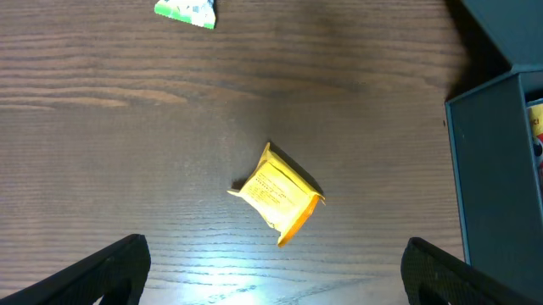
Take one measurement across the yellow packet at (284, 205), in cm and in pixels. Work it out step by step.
Physical size ~ 6.2 cm
Edge pixels: (253, 174), (303, 223)
Size in the image = sqrt((303 - 253)**2 + (223 - 174)**2) = 70 px
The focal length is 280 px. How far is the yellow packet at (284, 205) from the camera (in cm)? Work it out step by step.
Distance from the camera = focal length * physical size / size in the image = 280 * 6.2 / 70 = 24.8 cm
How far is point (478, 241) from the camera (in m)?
0.252
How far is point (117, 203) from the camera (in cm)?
26.8
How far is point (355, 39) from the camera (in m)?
0.281
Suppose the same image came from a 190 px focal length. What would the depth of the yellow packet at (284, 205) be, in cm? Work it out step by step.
Distance from the camera = focal length * physical size / size in the image = 190 * 6.2 / 70 = 16.8 cm
